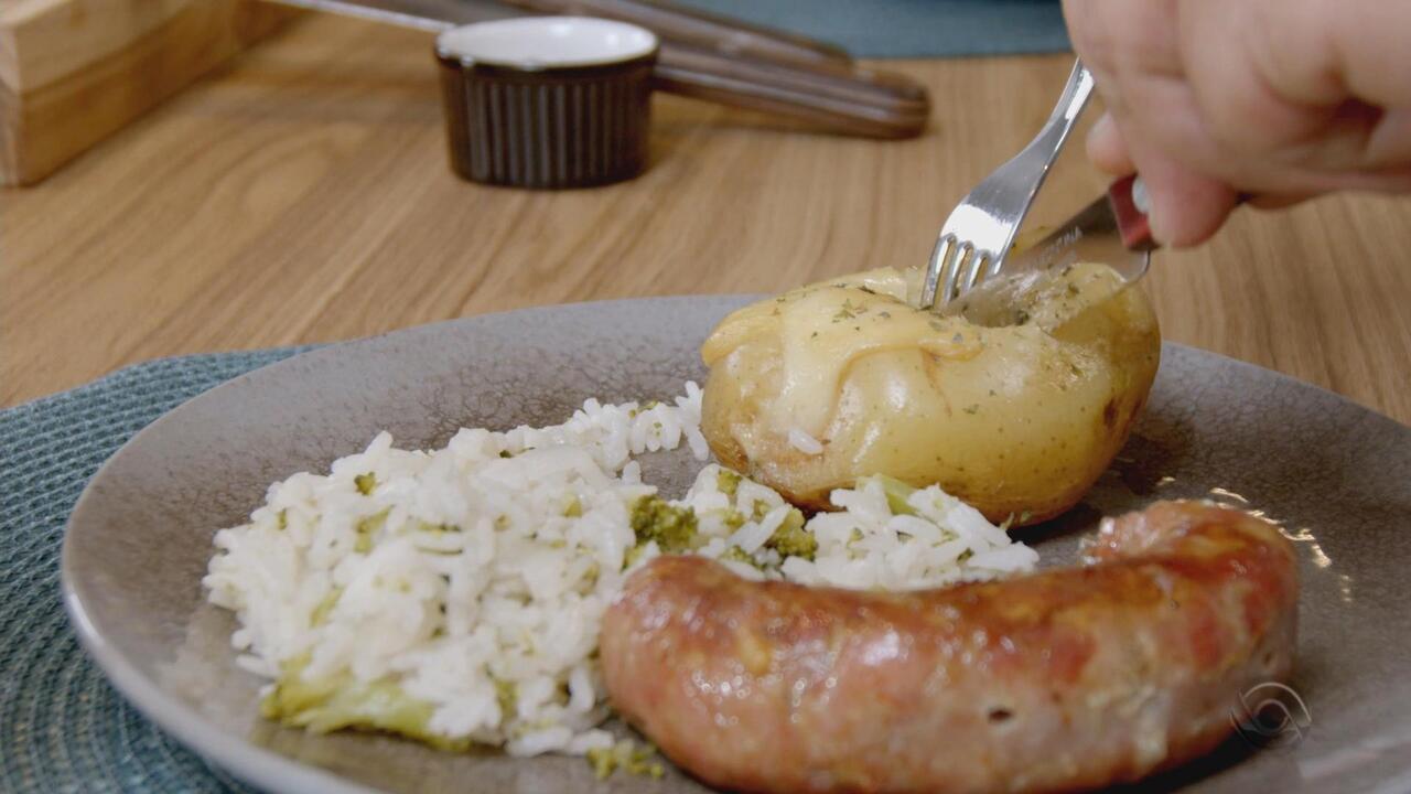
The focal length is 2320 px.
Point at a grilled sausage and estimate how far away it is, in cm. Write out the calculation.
Location: (961, 666)
Opposite edges: (617, 699), (1294, 632)
Size in pixels = √((1294 - 617)² + (699 - 632)²) = 680 px
Physical size ≈ 11.4 cm
Distance = focal length × physical size / size in pixels = 2320 × 11.4 / 680 = 38.9 cm
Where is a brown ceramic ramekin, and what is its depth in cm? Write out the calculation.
Location: (547, 99)
Opposite edges: (444, 102), (648, 99)
Size in pixels = √((648 - 444)² + (102 - 99)²) = 204 px
Physical size ≈ 6.5 cm
Distance = focal length × physical size / size in pixels = 2320 × 6.5 / 204 = 73.9 cm
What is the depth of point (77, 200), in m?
0.73
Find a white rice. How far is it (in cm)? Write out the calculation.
Location: (530, 564)
Opposite edges: (209, 598), (1033, 553)
Size in pixels = √((1033 - 209)² + (598 - 553)²) = 825 px
Physical size ≈ 15.3 cm
Distance = focal length × physical size / size in pixels = 2320 × 15.3 / 825 = 43.0 cm
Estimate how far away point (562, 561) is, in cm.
42.5
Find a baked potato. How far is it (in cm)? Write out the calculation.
Location: (935, 387)
Opposite edges: (706, 396), (1154, 375)
Size in pixels = √((1154 - 706)² + (396 - 375)²) = 448 px
Physical size ≈ 9.3 cm
Distance = focal length × physical size / size in pixels = 2320 × 9.3 / 448 = 48.2 cm
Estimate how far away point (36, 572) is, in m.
0.46
